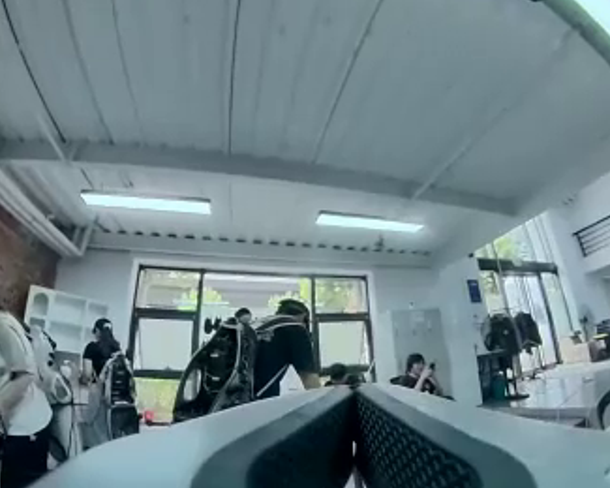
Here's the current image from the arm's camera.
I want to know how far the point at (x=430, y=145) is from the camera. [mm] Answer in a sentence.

The camera is separated from the point at (x=430, y=145) by 2337 mm.

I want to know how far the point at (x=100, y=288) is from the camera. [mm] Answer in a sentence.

The camera is separated from the point at (x=100, y=288) by 3745 mm.

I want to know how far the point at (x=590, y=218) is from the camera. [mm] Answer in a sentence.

The camera is separated from the point at (x=590, y=218) by 5491 mm.

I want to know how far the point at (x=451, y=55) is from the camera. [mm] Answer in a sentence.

The camera is separated from the point at (x=451, y=55) by 1501 mm.

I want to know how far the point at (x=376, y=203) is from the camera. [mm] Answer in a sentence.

The camera is separated from the point at (x=376, y=203) by 3330 mm.

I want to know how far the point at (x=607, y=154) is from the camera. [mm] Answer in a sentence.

The camera is separated from the point at (x=607, y=154) by 1916 mm.

